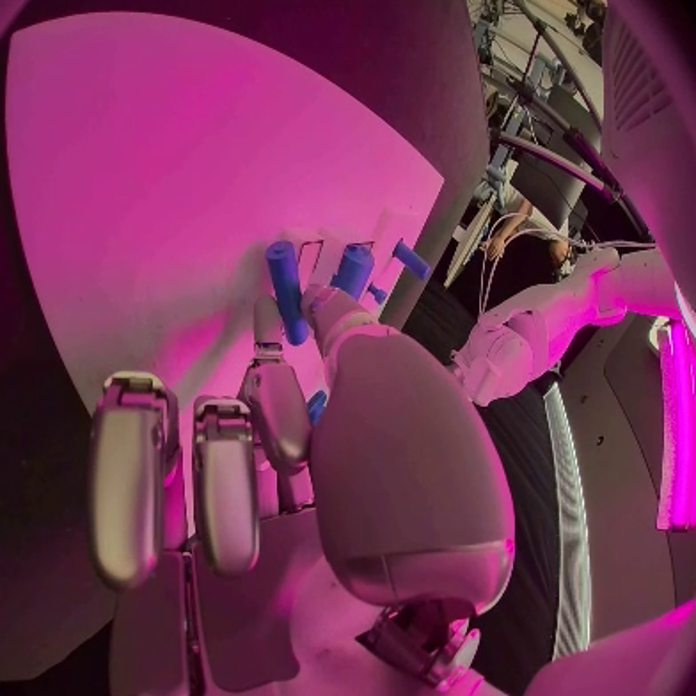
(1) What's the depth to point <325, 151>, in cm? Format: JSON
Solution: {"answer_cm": 11.1}
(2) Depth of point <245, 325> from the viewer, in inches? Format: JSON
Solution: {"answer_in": 5.3}
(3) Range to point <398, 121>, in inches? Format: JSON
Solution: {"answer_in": 5.8}
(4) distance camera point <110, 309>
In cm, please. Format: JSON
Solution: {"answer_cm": 5.9}
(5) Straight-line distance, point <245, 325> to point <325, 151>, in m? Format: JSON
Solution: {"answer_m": 0.091}
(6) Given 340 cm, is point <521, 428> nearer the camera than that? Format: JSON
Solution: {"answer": true}
